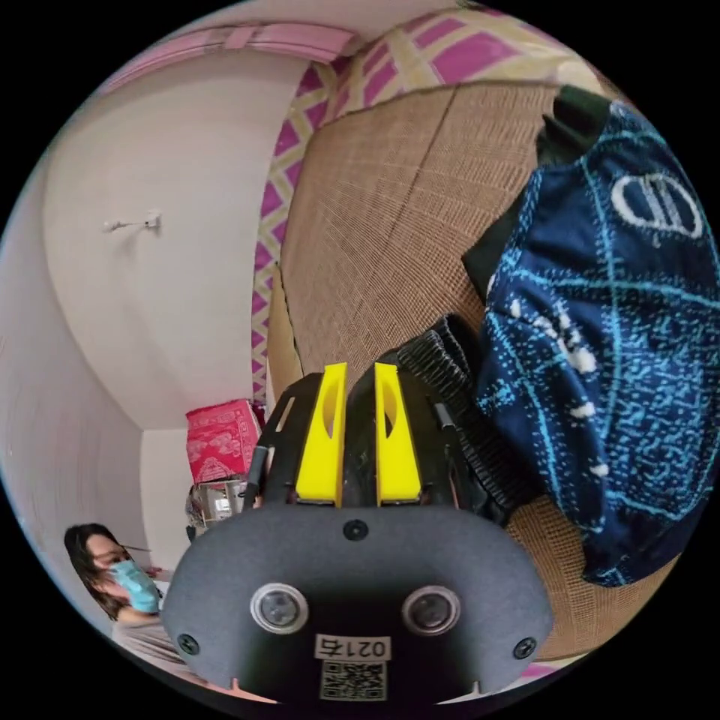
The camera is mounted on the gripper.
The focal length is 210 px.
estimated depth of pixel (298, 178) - 92.4cm.
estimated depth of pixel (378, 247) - 35.2cm.
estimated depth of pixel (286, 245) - 109.2cm.
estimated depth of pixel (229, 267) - 122.5cm.
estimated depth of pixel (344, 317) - 48.8cm.
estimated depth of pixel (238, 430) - 226.8cm.
